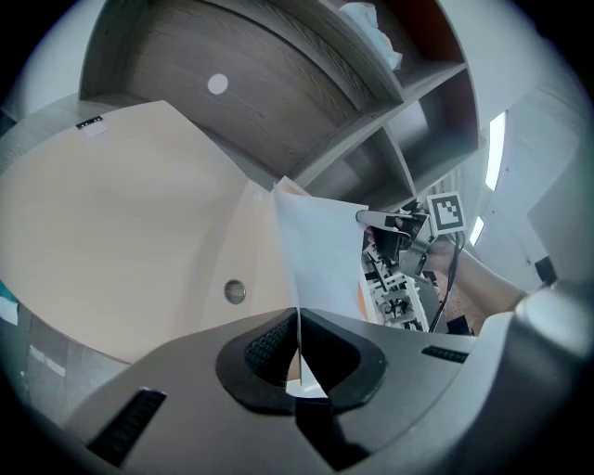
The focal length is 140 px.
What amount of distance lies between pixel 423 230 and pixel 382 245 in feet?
0.310

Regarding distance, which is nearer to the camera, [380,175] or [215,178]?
[215,178]

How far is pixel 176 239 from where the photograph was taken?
122mm

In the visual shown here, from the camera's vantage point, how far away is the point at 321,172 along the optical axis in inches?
11.03

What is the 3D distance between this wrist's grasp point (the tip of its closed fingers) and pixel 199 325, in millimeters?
101

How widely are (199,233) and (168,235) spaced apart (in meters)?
0.036

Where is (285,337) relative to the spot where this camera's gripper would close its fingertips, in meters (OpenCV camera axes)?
(-0.015, 0.014, -0.025)

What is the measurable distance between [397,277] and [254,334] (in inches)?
123.36

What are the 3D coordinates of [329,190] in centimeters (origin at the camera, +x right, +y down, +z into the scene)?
(12.0, -17.3, 46.8)

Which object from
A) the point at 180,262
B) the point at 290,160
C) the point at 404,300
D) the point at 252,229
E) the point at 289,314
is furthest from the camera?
the point at 404,300

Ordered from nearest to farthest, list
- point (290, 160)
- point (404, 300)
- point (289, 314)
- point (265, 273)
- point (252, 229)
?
point (289, 314) → point (265, 273) → point (252, 229) → point (290, 160) → point (404, 300)

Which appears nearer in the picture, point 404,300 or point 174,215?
point 174,215

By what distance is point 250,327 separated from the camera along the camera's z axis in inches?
2.84

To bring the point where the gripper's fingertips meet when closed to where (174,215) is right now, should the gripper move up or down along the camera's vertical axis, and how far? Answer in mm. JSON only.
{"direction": "up", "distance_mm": 81}

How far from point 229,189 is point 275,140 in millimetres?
221

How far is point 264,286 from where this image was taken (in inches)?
7.21

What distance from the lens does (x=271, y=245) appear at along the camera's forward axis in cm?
22.8

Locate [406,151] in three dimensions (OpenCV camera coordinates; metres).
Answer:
(0.359, -0.288, 0.340)

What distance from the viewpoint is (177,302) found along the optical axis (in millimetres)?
99

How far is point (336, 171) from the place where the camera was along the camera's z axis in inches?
16.19

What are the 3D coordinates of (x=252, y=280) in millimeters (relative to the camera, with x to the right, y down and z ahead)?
(-56, 53, 174)

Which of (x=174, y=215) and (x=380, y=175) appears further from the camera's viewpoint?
(x=380, y=175)

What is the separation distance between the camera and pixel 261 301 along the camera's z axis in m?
0.167

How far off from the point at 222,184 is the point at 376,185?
483 millimetres

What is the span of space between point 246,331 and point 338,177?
476mm

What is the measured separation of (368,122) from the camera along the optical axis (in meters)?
0.209

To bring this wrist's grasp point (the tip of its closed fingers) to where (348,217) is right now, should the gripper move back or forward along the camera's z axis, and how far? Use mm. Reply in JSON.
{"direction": "forward", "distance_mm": 143}
